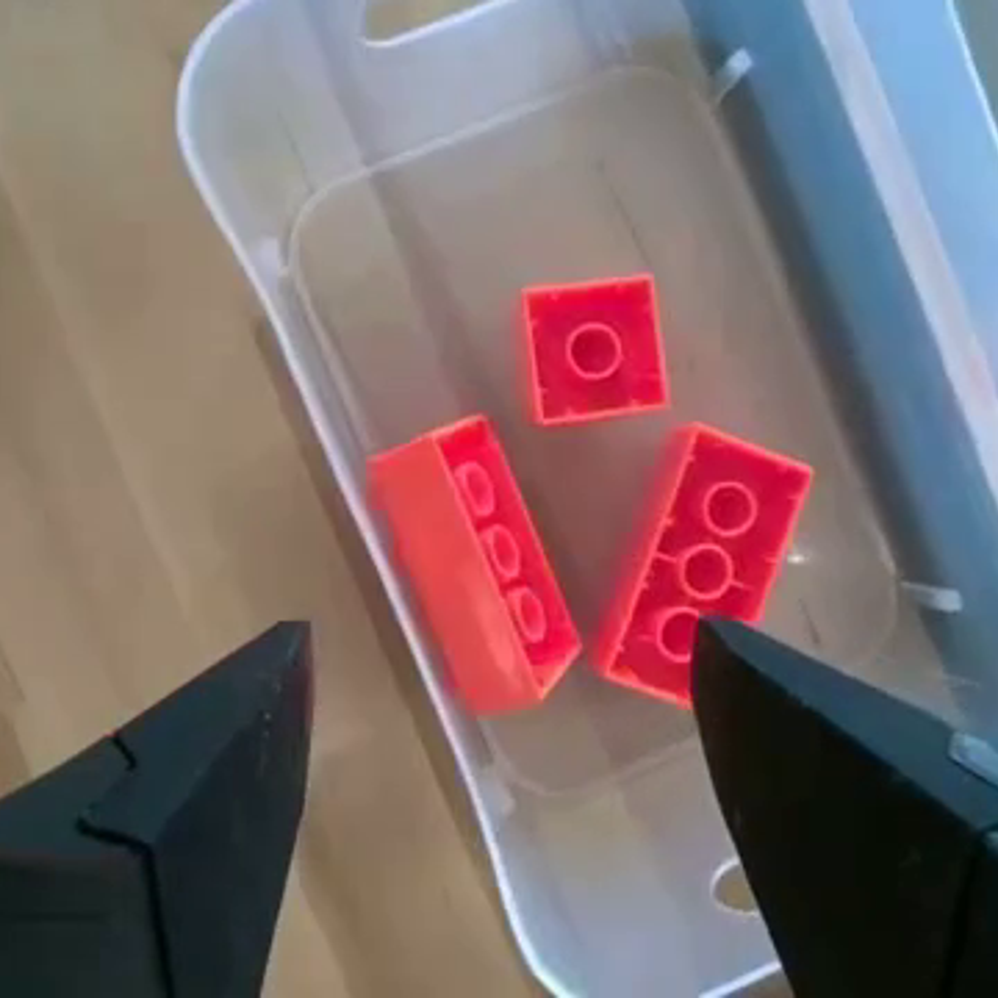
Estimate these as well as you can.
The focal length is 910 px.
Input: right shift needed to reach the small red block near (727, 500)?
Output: Yes
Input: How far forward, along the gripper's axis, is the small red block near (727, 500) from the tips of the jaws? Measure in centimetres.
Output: 11.3 centimetres
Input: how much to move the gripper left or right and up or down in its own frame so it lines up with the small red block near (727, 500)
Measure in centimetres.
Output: Right: 6.3 centimetres, down: 2.2 centimetres
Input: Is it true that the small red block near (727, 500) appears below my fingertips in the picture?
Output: No
